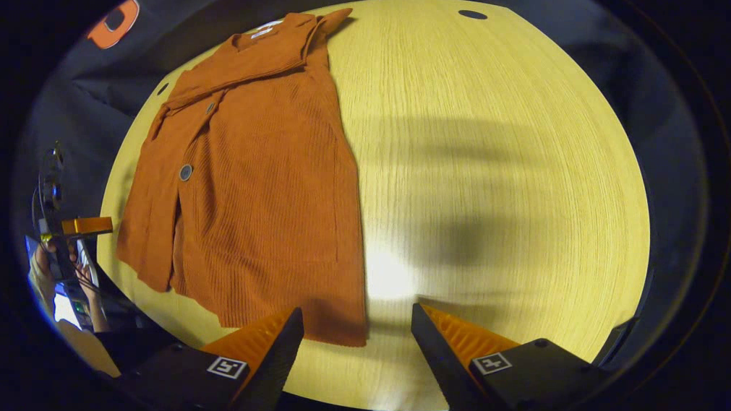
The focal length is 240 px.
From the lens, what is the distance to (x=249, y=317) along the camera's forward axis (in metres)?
0.167

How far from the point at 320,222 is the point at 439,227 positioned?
0.094m

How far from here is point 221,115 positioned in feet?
0.840

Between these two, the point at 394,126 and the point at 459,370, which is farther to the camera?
the point at 394,126

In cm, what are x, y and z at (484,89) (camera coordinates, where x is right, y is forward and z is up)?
(13.0, 19.9, 14.2)

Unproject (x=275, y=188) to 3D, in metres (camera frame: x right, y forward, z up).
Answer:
(-0.083, 0.204, 0.018)

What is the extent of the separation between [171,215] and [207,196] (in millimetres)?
78

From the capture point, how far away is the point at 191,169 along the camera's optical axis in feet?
0.720

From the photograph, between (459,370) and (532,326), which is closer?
(459,370)

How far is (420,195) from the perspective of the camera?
18.2cm

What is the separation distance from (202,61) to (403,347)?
0.741m

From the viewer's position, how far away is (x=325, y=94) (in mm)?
227

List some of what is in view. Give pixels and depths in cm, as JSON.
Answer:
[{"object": "cardigan", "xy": [254, 178], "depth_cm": 21.3}, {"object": "table", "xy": [493, 157], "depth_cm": 17.7}]

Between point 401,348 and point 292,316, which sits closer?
point 292,316

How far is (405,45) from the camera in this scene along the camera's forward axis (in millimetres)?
245

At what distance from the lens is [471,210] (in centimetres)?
17.0

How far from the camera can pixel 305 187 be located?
0.651 ft

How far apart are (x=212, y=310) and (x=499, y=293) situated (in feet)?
0.871
